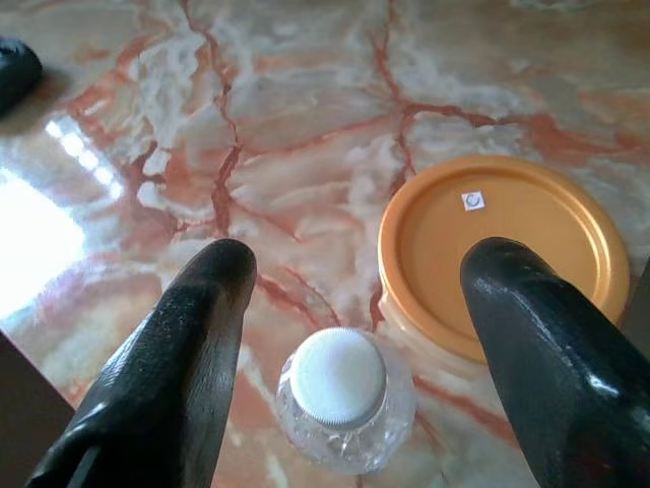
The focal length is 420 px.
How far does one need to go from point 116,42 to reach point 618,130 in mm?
510

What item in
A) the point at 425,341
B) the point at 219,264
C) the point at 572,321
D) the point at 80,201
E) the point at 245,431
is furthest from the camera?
the point at 80,201

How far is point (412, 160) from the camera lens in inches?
13.08

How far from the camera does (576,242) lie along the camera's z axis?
225 mm

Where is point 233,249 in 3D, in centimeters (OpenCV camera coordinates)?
(-2.3, 0.2, 9.9)

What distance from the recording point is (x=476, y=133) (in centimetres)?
33.9

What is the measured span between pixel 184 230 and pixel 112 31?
315 mm

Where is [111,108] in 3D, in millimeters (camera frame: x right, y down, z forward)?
(-215, -134, 406)

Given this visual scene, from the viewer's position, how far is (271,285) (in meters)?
0.29

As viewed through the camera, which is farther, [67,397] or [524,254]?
[67,397]

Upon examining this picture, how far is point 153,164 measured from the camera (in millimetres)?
362

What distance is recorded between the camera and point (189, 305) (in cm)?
6.9

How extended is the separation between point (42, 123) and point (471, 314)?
0.46 meters

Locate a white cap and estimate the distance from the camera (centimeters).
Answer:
(339,378), 12.3 centimeters

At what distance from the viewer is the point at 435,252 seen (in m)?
0.23

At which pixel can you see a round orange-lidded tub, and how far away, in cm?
(528, 229), 23.4 cm

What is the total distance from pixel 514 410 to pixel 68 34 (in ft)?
1.97

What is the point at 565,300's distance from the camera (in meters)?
0.07

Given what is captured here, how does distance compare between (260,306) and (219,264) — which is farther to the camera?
(260,306)
